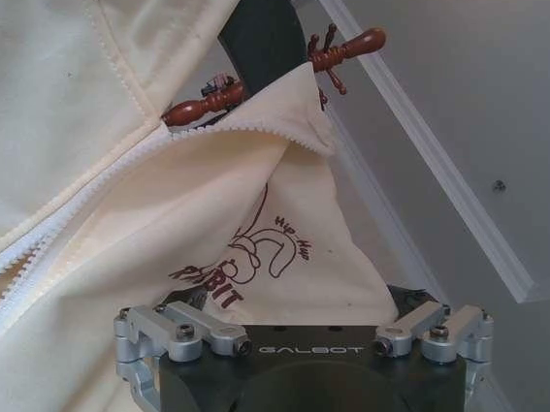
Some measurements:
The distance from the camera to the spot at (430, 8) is 238.7 centimeters.
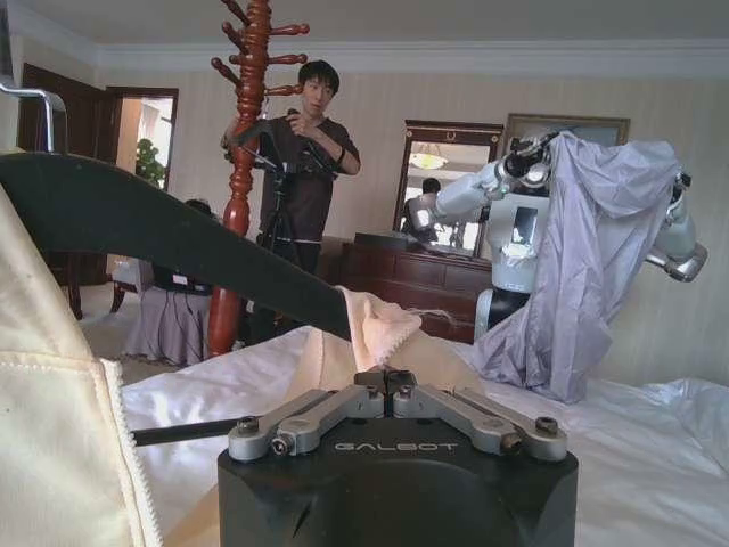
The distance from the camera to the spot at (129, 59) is 456.0 centimeters.
